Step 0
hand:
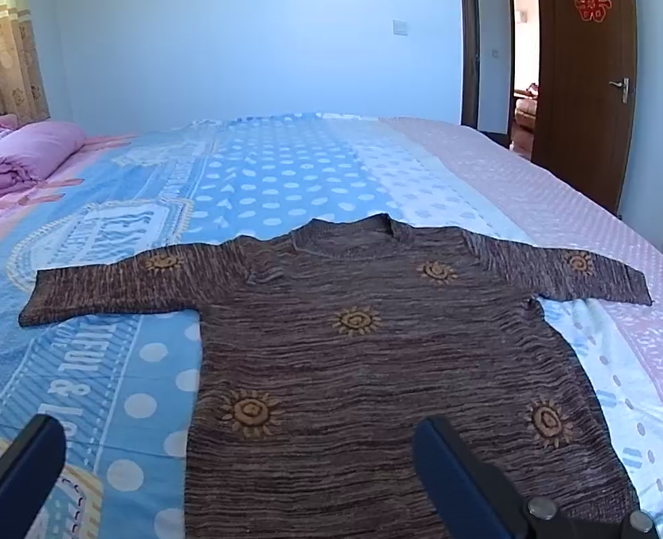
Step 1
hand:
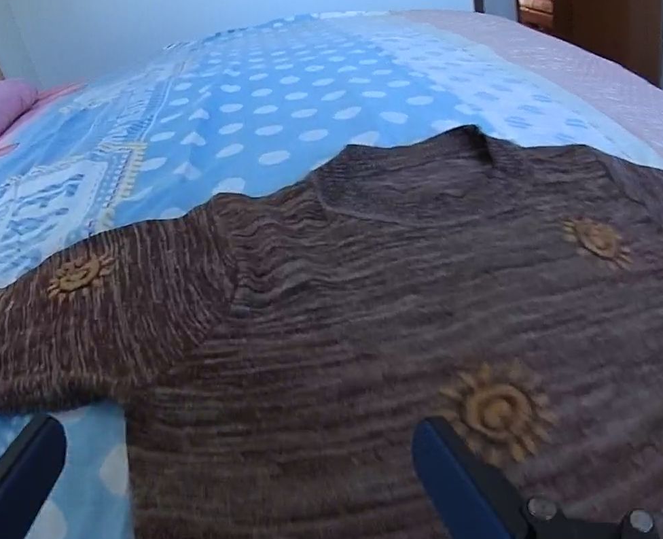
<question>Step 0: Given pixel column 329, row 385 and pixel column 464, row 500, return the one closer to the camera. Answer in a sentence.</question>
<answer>The nearer to the camera, of pixel column 329, row 385 and pixel column 464, row 500, is pixel column 464, row 500.</answer>
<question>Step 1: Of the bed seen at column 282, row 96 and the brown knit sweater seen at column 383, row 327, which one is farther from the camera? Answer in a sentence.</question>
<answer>Of the brown knit sweater seen at column 383, row 327 and the bed seen at column 282, row 96, the one sitting further away is the bed.</answer>
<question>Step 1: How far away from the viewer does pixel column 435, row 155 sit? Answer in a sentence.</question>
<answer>Pixel column 435, row 155 sits 342 mm from the camera.</answer>
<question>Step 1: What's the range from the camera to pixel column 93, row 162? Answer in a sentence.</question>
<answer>Seen from the camera, pixel column 93, row 162 lies at a depth of 423 mm.</answer>
